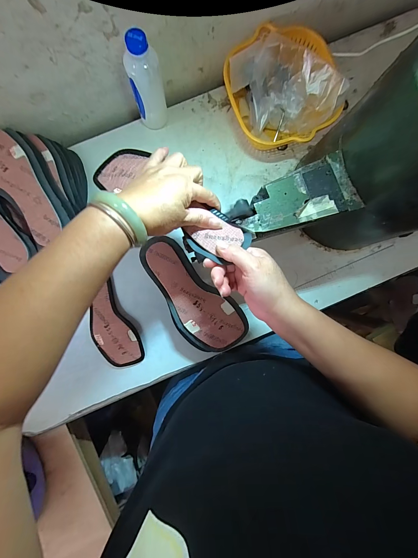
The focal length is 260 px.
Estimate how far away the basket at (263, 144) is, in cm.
50.3
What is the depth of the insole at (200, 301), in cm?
47.0
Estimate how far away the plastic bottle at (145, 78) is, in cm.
45.5
